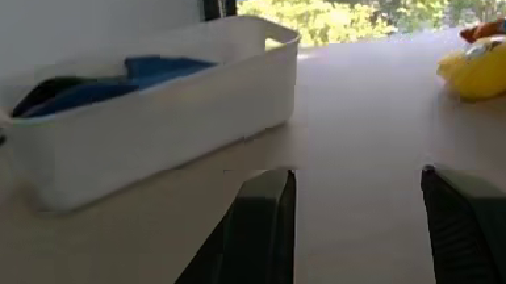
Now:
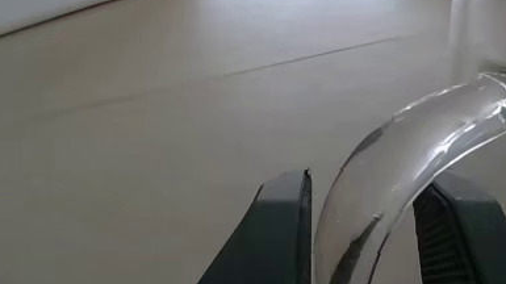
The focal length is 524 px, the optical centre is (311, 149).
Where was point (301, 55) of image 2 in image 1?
hidden
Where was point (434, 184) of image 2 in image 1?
on the gripper
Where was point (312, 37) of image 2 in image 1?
hidden
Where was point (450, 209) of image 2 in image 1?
on the gripper
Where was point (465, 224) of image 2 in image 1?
on the gripper
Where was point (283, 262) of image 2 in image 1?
on the gripper
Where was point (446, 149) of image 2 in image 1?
moved
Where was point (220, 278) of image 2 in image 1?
on the gripper
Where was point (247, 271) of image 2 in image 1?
on the gripper
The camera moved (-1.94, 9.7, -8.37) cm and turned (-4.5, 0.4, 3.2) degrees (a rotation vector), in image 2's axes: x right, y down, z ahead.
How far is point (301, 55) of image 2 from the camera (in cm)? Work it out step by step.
Same point in image 1: hidden, so can't triangulate
Depth by eye ≈ 32.5 cm
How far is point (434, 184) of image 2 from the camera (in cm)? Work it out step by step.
Same point in image 1: it moves with the camera, so can't triangulate
Depth by eye ≈ 8.3 cm
